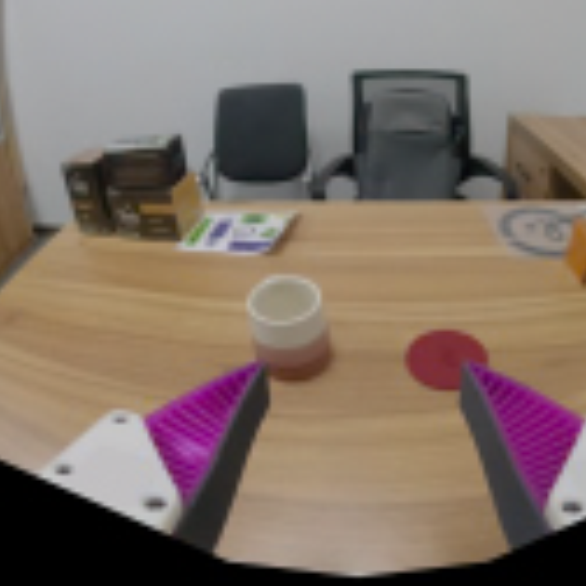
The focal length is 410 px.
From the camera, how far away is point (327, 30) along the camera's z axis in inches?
55.07

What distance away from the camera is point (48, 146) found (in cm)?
192.8

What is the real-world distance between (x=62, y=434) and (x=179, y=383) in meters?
0.155

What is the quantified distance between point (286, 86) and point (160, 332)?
4.006 ft

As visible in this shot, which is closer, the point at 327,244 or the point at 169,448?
the point at 169,448

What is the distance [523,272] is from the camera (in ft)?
1.651

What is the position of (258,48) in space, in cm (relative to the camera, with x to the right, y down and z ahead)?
(-18.2, -100.8, 149.0)

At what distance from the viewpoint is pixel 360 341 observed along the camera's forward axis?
452 mm

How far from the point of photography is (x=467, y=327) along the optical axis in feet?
1.450

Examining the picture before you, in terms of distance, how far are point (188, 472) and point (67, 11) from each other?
228.7 cm

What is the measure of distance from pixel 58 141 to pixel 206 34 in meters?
1.092

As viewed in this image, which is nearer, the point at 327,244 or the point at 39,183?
the point at 327,244

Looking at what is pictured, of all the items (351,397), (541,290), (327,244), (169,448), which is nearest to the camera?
(169,448)

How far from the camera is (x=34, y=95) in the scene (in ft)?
5.751

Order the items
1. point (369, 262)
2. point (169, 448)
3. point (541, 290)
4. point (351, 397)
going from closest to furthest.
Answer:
point (169, 448) < point (351, 397) < point (541, 290) < point (369, 262)

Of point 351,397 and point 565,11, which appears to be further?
point 565,11

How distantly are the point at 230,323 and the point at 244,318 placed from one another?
0.018 m

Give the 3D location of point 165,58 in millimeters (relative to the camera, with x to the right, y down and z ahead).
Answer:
(-630, -1018, 1565)

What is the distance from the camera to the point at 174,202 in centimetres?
62.4

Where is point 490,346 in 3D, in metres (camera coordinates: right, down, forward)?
(0.213, 0.067, 0.411)

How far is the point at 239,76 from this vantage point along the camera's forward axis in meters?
1.574

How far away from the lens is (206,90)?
1.633 meters

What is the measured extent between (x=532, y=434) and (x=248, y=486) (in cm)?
28.4
